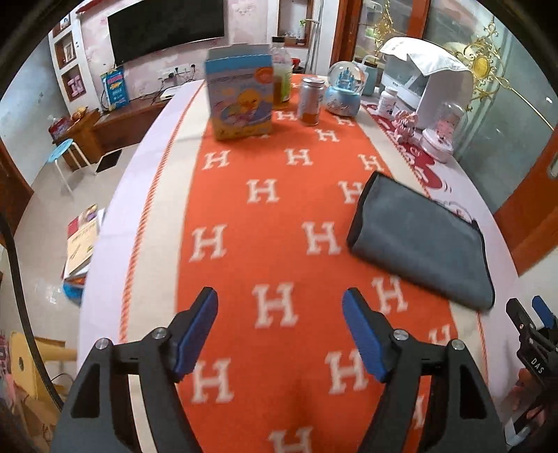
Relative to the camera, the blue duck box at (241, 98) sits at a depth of three hundred twenty-seven millimetres.
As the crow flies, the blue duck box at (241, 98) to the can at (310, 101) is one hundred fifty-seven millimetres.
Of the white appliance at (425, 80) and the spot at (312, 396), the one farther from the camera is the white appliance at (425, 80).
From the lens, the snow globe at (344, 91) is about four hundred twenty-nine millimetres away.
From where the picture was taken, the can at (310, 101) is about three hundred ninety-one millimetres away.
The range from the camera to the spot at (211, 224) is two hundred eighty-nine millimetres.
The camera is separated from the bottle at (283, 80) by four hundred twelve millimetres.
